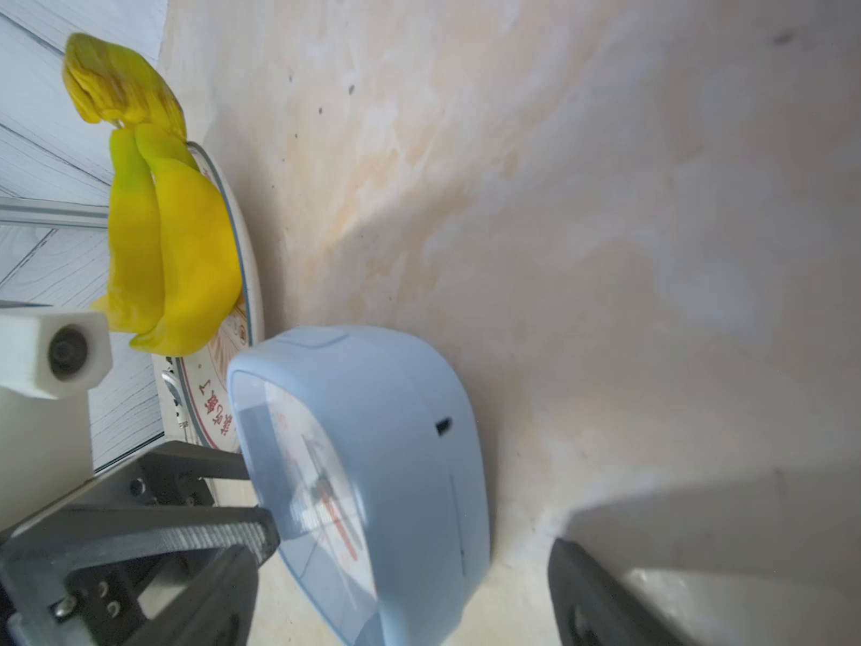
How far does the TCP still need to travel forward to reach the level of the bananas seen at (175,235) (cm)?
Roughly 11.9 centimeters ahead of the tips.

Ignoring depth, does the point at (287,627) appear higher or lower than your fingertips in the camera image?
The point at (287,627) is lower in the camera image.

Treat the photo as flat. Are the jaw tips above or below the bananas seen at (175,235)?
In the photo, the jaw tips are below the bananas seen at (175,235).

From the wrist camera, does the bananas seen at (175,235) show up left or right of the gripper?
Should be left.

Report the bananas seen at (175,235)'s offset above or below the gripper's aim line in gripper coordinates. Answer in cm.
Move the gripper 5.2 centimeters up.

